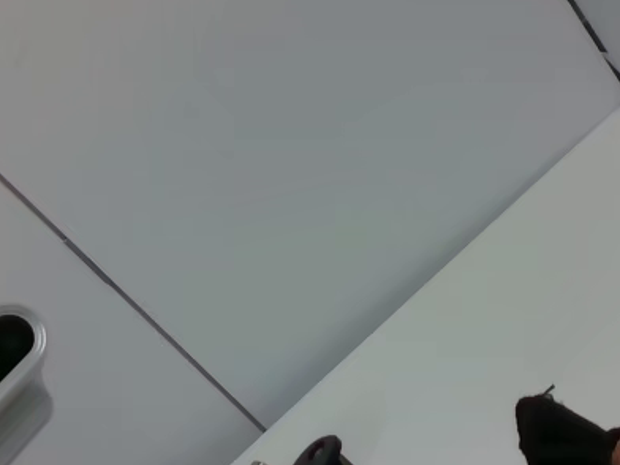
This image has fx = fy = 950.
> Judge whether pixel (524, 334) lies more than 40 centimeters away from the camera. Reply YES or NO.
YES.
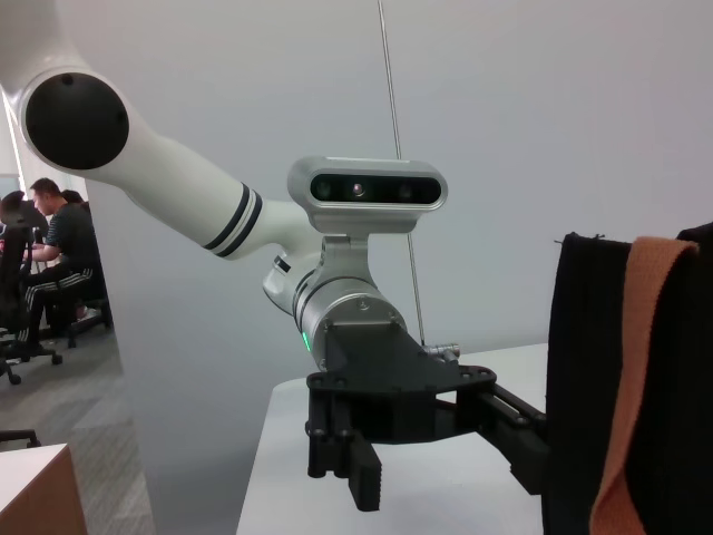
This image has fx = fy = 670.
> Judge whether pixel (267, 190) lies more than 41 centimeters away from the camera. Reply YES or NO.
YES.
